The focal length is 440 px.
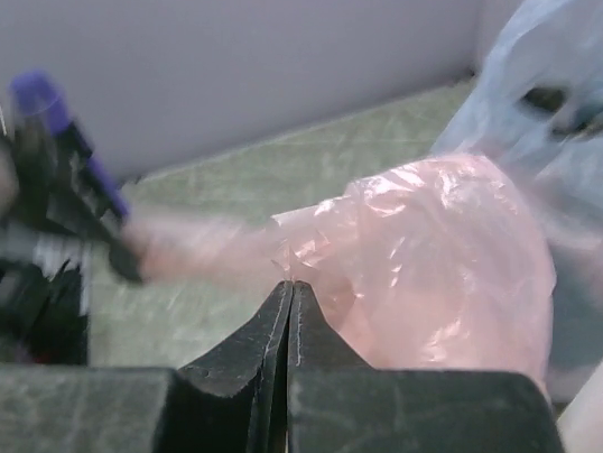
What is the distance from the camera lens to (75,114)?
27.11 inches

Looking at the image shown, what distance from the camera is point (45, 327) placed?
562 mm

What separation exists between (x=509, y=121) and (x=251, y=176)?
436 mm

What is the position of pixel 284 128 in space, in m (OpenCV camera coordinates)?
(-0.032, -0.180, 0.817)

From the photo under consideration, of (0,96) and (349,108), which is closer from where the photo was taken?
(0,96)

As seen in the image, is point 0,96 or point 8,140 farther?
point 0,96

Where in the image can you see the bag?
(436,252)

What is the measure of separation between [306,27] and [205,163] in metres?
0.278

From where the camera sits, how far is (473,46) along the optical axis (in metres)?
0.796

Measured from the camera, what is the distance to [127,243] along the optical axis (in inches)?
13.43

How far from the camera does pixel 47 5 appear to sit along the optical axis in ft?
1.855

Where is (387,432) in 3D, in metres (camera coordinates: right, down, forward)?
(0.006, 0.014, 0.030)

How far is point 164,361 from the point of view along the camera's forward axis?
569 millimetres

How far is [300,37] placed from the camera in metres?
0.694

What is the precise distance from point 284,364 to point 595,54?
1.757 ft

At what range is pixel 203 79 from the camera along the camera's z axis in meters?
0.703

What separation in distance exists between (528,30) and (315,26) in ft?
1.169

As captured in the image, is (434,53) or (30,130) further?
(434,53)
